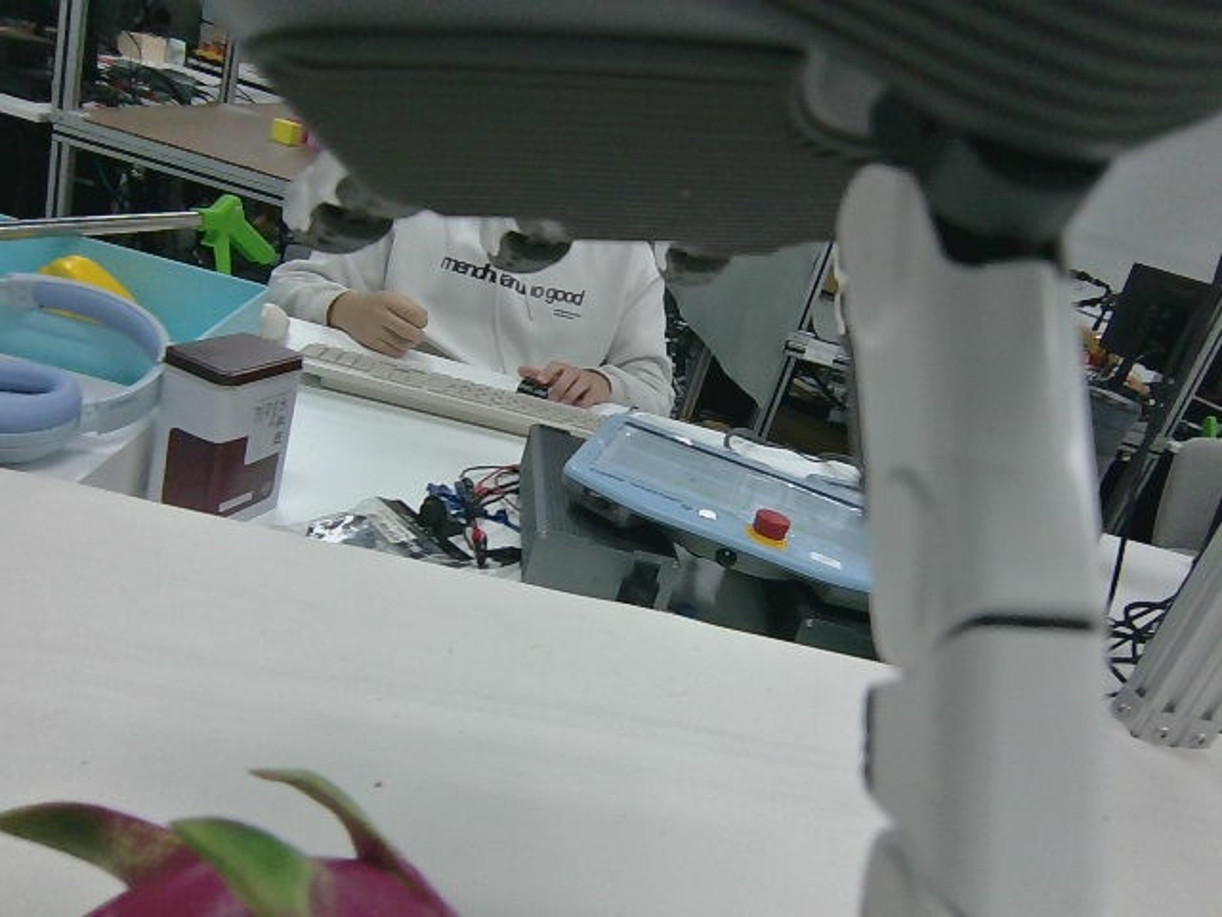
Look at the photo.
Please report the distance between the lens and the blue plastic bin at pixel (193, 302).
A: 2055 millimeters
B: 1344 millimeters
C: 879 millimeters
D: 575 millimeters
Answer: C
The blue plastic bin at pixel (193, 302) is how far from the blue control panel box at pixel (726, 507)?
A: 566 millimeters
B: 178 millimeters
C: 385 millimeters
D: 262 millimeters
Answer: A
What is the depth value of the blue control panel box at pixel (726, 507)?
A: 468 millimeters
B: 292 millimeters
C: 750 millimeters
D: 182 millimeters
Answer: C
